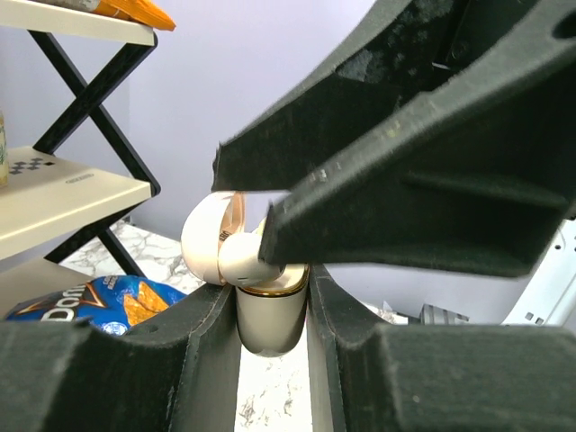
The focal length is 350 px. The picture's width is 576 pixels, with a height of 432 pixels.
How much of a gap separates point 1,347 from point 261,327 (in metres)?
0.056

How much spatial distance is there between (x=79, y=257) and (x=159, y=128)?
0.321 meters

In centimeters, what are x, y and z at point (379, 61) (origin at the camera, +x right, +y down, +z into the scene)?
(2.9, -5.1, 11.4)

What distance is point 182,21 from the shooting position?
2.249ft

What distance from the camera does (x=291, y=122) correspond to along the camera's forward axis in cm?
11.0

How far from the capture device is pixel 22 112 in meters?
0.756

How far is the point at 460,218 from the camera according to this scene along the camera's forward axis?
0.097m

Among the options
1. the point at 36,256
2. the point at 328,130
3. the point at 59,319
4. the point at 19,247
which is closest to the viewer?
the point at 328,130

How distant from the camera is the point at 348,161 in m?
0.078

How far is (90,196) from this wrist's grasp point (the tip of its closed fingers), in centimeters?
38.0

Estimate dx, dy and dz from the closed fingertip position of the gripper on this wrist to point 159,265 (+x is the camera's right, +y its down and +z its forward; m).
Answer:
(-0.263, 0.075, 0.575)

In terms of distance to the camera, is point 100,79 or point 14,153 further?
point 14,153

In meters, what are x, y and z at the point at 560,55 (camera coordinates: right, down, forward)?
(0.055, -0.033, 0.071)

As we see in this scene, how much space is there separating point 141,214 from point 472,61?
889 mm

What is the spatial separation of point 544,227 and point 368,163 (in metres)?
0.058

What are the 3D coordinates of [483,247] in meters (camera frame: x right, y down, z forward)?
(0.057, 0.008, 0.102)

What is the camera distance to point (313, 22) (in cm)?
61.8

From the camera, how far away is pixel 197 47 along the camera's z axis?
2.278 ft

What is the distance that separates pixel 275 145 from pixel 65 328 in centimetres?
8.6

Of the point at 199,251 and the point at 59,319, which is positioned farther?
the point at 59,319

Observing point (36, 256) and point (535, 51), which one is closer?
point (535, 51)

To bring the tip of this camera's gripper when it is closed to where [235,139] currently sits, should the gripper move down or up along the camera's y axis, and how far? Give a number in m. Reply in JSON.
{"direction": "up", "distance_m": 0.043}

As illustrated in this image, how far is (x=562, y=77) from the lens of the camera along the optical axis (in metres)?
0.077

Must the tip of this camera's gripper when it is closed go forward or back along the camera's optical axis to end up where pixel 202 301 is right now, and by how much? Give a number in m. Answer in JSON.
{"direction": "back", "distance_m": 0.056}

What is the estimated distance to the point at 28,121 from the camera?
76.0cm

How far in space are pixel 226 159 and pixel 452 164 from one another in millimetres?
62

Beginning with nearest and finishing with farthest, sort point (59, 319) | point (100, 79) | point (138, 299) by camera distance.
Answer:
point (59, 319) < point (100, 79) < point (138, 299)
